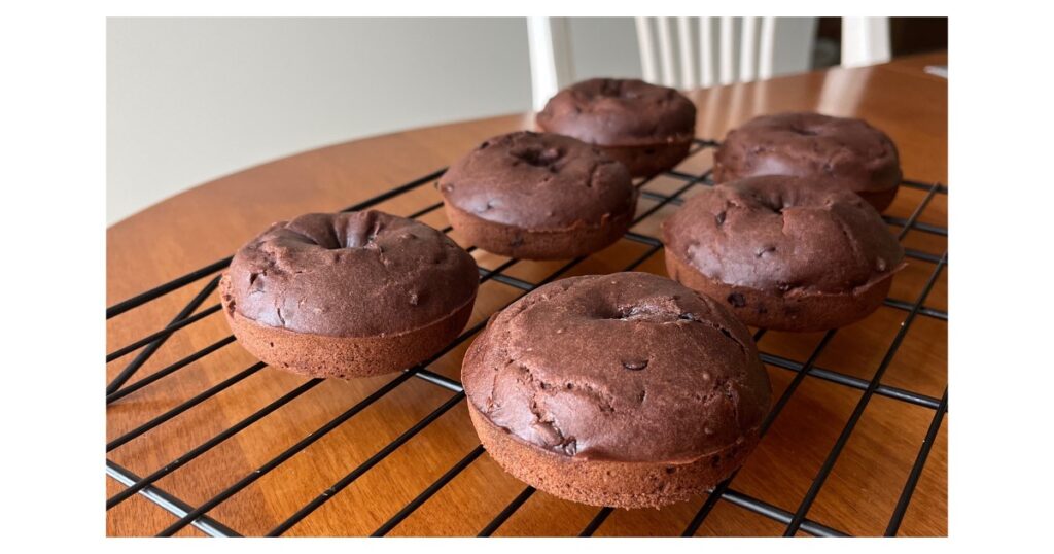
Input: Work out how far point x=251, y=449 is from the camera's viewpoint. Measure in cm. Round it. Don't use digits.
Output: Eighty centimetres
Input: 400 centimetres — is the wooden chair closer than that to the camera? Return a boolean.
Output: True
Input: As seen in the photo, which lies farther from the camera: point x=608, y=341 or point x=232, y=215?
Output: Point x=232, y=215
Input: Length of the straight line joining the wooden chair at x=707, y=48 and point x=232, y=215 (cm)? Round it. Don't use digits.
Output: Seventy-one centimetres
Input: Let me know the depth of point x=570, y=183. Measure in cm. Round it. Don't use digits.
Output: Ninety-five centimetres
Input: I want to know how far point x=608, y=341 is from point x=251, y=449. Measure in cm. Round it. Don't use digits.
Output: Twenty-three centimetres
